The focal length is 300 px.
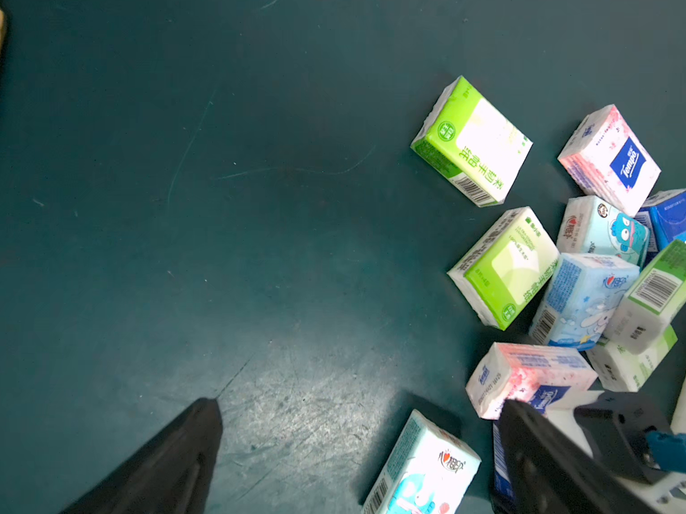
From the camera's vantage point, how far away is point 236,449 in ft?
0.656

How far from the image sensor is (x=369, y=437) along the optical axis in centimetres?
21.7

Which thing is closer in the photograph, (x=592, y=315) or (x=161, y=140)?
(x=161, y=140)

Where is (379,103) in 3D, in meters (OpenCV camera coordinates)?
(0.027, -0.104, 0.214)

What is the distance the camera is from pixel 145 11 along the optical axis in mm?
185

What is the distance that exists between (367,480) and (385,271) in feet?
0.458

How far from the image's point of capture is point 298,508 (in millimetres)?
208

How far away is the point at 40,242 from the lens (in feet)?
0.584

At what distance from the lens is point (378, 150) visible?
8.44 inches

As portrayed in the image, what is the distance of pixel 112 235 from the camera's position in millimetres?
184

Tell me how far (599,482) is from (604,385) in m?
0.274

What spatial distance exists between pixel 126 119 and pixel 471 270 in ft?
0.769

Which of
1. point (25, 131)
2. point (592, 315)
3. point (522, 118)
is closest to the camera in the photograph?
point (25, 131)

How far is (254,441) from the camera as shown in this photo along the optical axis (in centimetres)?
20.2

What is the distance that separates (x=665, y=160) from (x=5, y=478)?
539 mm

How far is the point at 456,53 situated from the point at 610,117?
0.437 feet

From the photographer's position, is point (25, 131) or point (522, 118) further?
point (522, 118)

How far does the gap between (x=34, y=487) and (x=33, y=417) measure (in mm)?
36

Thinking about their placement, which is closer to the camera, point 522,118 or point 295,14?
point 295,14

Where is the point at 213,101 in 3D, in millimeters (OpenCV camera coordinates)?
(-81, -92, 193)

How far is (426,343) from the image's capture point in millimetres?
224

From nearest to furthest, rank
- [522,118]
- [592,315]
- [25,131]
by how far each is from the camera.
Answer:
[25,131]
[592,315]
[522,118]

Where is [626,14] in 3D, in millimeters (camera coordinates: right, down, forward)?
(263, -210, 257)
